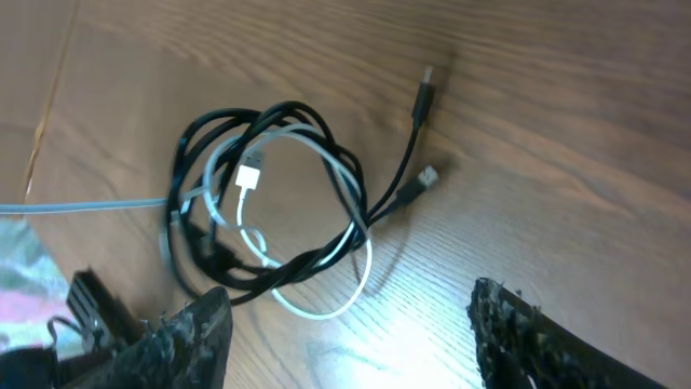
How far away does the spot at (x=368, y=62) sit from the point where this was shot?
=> Roughly 32.2 centimeters.
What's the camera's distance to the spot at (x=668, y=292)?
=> Roughly 20.1 centimeters.
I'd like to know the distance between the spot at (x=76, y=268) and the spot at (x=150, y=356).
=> Roughly 71.7 centimeters.
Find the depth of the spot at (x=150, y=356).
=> Roughly 6.3 centimeters.
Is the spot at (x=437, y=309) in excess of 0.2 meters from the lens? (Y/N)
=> Y.
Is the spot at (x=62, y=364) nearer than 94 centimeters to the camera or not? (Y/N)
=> Y.
